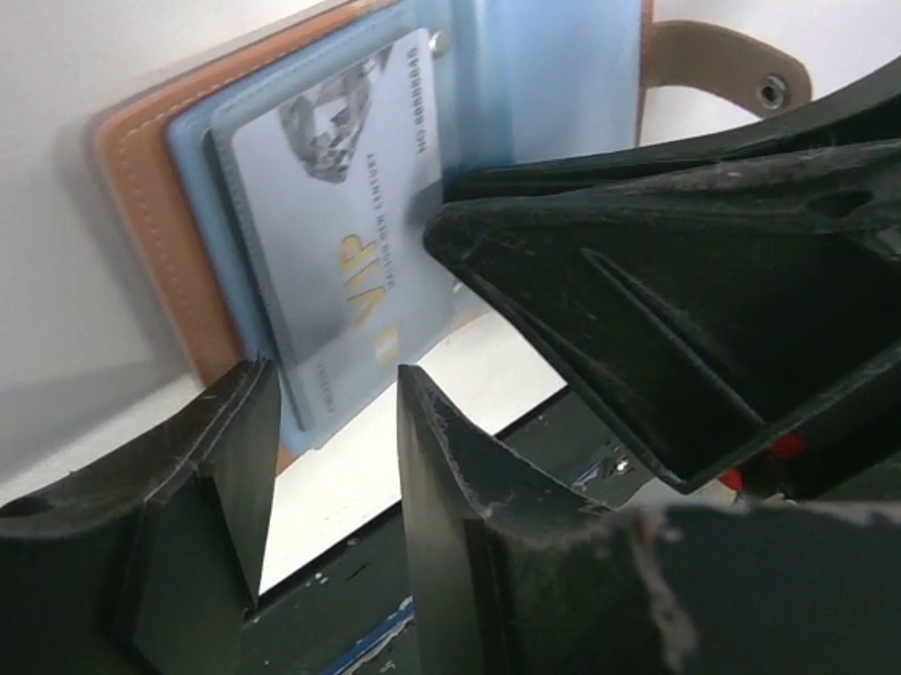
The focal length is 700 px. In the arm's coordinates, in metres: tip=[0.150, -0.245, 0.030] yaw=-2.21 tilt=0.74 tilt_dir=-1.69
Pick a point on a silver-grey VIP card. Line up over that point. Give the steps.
Silver-grey VIP card: pixel (330, 161)
Where the gripper would land: (289, 337)
Error right in the picture: about 0.012 m
Error up in the picture: about 0.040 m
Picture right, in the arm's axes = (cos(yaw), sin(yaw)) = (cos(-2.21), sin(-2.21)) = (-0.597, -0.803)
Picture up, in the arm's axes = (-sin(yaw), cos(yaw)) = (0.803, -0.597)
Move = error right * picture right + error up * picture up = 0.012 * (-0.597, -0.803) + 0.040 * (0.803, -0.597) = (0.025, -0.034) m
New position = tip + move = (0.150, -0.245) + (0.025, -0.034) = (0.175, -0.279) m
Distance to move = sqrt(0.025^2 + (-0.034)^2) = 0.042 m
Already lined up (within 0.02 m)? 0.042 >= 0.02, so no
